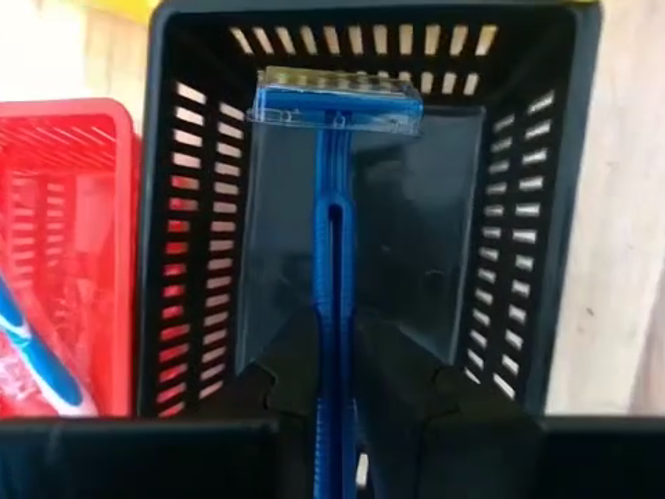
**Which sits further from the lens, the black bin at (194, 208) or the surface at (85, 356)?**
surface at (85, 356)

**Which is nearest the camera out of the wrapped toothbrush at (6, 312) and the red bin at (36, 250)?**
wrapped toothbrush

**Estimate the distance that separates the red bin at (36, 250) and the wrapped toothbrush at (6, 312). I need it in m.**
0.040

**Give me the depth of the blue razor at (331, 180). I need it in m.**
0.107

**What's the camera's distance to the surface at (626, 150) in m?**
0.155

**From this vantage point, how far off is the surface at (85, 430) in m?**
0.033

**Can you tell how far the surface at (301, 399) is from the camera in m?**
0.064

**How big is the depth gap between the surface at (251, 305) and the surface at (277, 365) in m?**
0.099

